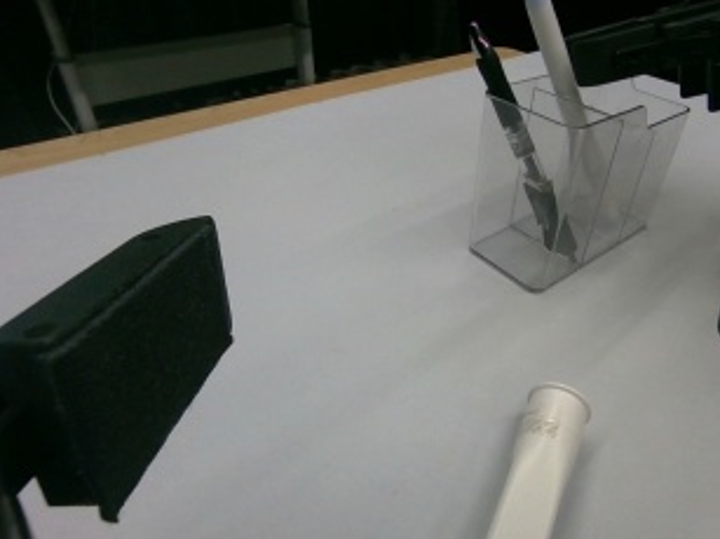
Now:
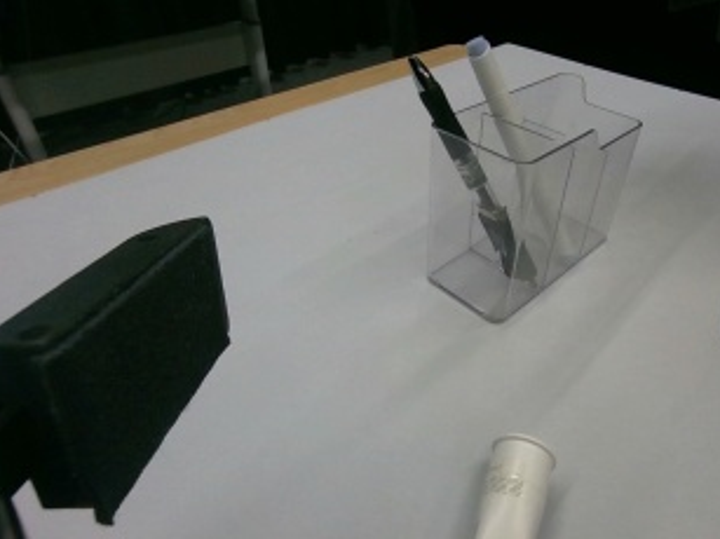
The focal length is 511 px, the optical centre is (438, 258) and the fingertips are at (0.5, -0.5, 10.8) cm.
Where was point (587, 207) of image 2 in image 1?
[631, 187]
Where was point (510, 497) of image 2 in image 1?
[546, 438]
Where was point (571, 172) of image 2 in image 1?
[618, 146]
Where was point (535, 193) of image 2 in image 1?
[583, 162]
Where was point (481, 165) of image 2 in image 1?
[531, 135]
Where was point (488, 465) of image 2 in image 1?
[524, 412]
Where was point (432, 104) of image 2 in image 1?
[488, 71]
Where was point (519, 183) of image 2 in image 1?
[568, 149]
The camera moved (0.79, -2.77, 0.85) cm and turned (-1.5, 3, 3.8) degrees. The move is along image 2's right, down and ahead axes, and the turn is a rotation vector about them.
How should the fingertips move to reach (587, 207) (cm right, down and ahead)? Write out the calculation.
Same point in image 1: (631, 187)
Lens distortion: small
With the camera's turn undone = (631, 187) rotated by (1.5, -3, -3.8) degrees = (596, 163)
Shift in y = 163 − 207 = -44 px
Pixels from centre = 163 − 258 = -95 px
Depth = (focal length × move down − pixels from centre × move ahead) ÷ shift = (511 × (-2.77) − (-95) × 0.85) ÷ (-44) = (-1415.47 − (-80.75)) ÷ (-44) = -1334.72 ÷ (-44) = 30.3 cm
Right of the camera = (x − centre x) × depth ÷ focal length = (587 − 438) × 30.3 ÷ 511 = 8.8 cm
Down from the camera = (y − centre y) × depth ÷ focal length = (207 − 258) × 30.3 ÷ 511 = -3.0 cm
From the fingertips = (right, down, depth) − fingertips = (8.8, -3.0, 30.3) − (0.5, -0.5, 10.8) = (8.3, -2.5, 19.5) cm
Between the fingers? no
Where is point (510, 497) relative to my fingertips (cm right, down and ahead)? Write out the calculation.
Same point in image 1: (546, 438)
Lens distortion: small
With the camera's turn undone = (546, 438) rotated by (1.5, -3, -3.8) degrees = (529, 415)
Shift in y = 415 − 497 = -82 px
Pixels from centre = 415 − 258 = 157 px
Depth = (focal length × move down − pixels from centre × move ahead) ÷ shift = (511 × (-2.77) − 157 × 0.85) ÷ (-82) = (-1415.47 − 133.45) ÷ (-82) = -1548.92 ÷ (-82) = 18.9 cm
Right of the camera = (x − centre x) × depth ÷ focal length = (510 − 438) × 18.9 ÷ 511 = 2.7 cm
Down from the camera = (y − centre y) × depth ÷ focal length = (497 − 258) × 18.9 ÷ 511 = 8.8 cm
From the fingertips = (right, down, depth) − fingertips = (2.7, 8.8, 18.9) − (0.5, -0.5, 10.8) = (2.2, 9.3, 8.1) cm
Between the fingers? no
